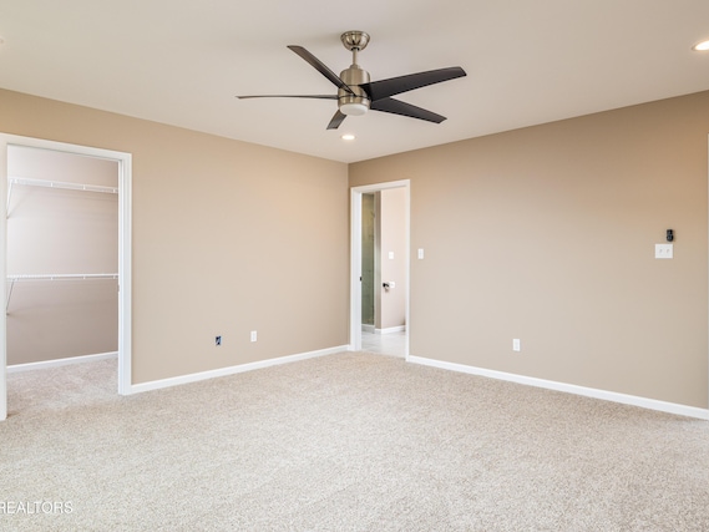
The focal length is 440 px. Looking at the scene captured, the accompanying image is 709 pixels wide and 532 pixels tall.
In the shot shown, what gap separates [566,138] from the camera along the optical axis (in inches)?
160

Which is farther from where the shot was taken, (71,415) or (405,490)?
(71,415)

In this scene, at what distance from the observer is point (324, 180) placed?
575 cm

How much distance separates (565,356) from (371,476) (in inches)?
97.4

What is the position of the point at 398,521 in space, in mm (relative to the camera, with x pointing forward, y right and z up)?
(2053, 203, -1187)

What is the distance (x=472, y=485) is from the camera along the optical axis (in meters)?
2.38

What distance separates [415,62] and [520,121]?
1686mm

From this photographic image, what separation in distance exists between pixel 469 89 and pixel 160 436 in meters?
3.36

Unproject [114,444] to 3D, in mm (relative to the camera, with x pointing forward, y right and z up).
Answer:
(2938, -1588, -1177)

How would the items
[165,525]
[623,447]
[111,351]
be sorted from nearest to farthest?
[165,525]
[623,447]
[111,351]

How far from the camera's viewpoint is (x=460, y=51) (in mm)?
2739

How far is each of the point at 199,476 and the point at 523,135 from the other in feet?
13.1

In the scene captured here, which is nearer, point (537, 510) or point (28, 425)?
point (537, 510)

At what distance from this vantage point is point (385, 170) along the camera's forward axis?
219 inches

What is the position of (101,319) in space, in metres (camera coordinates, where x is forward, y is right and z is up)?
(5.48, -3.12, -0.66)

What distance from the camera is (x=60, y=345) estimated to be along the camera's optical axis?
5.16m

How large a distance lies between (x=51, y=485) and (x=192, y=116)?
3026mm

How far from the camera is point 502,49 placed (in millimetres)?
2696

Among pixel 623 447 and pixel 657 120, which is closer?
pixel 623 447

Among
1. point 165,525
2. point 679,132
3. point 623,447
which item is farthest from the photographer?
point 679,132

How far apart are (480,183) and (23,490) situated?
438 centimetres

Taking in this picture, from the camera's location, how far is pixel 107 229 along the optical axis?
18.2 ft

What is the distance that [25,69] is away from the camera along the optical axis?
3.04m
